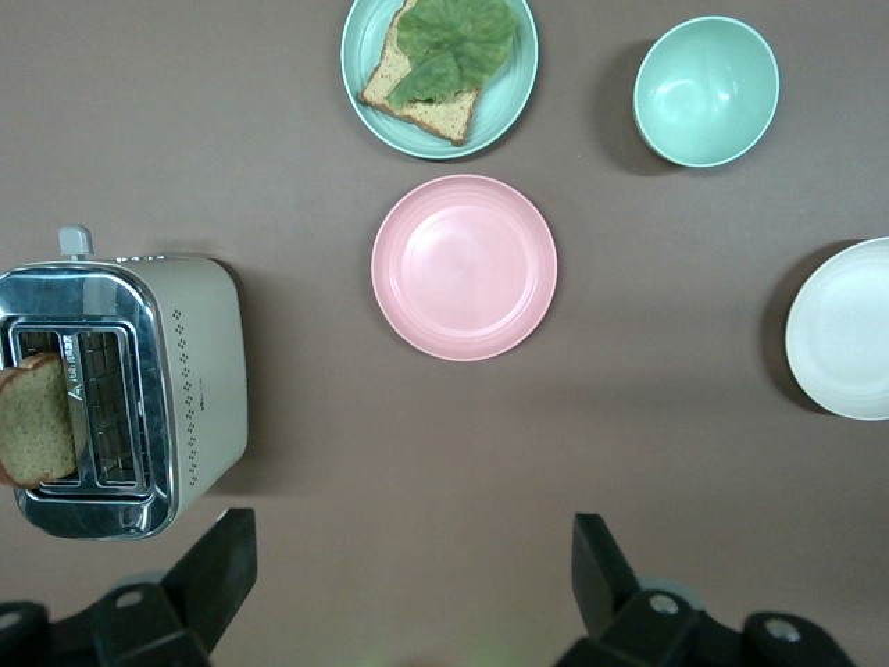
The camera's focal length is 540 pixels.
<question>Looking at the pink plate seen at (464, 249), how wide is it?</question>
<answer>19.9 cm</answer>
<question>Can you estimate how far the pink plate seen at (464, 249) is from the blue plate seen at (507, 91)?</question>
<answer>16.7 cm</answer>
<question>Give me the range from the camera to the blue plate seen at (507, 91).</question>
<answer>55.0 cm</answer>
<question>In this picture, how far from the camera is the pink plate seen at (464, 249)?</question>
<answer>59.2 cm</answer>
